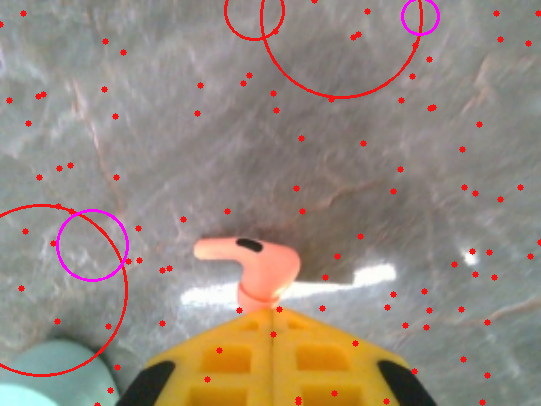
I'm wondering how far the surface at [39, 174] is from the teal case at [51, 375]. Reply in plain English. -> Around 0.068 m, point to point.
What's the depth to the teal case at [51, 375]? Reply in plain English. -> The teal case at [51, 375] sits about 0.110 m away.
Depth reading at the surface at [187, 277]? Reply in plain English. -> Roughly 0.111 m.
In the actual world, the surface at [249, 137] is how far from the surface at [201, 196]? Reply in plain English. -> I'd say 0.024 m.
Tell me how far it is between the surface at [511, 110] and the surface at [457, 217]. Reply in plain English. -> Estimated: 0.030 m.
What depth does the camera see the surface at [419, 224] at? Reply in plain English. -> Roughly 0.094 m.
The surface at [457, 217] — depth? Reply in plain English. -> It's roughly 0.092 m from the lens.
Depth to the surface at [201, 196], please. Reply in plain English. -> Depth: 0.101 m.
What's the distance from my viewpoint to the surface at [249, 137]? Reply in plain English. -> Approximately 0.093 m.
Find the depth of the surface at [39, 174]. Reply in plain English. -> It's 0.105 m away.
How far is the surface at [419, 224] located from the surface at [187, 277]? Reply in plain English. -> They're about 0.075 m apart.
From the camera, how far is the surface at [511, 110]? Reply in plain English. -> It's roughly 0.082 m from the lens.
